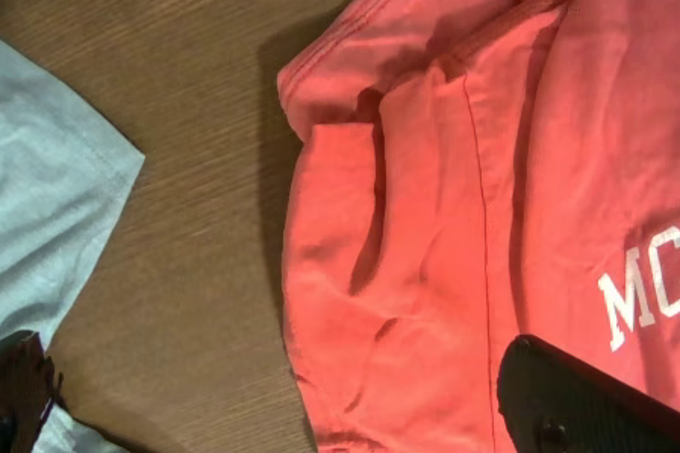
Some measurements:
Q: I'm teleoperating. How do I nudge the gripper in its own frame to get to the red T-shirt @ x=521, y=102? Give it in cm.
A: 12.1 centimetres to the right, 0.6 centimetres up and 16.2 centimetres forward
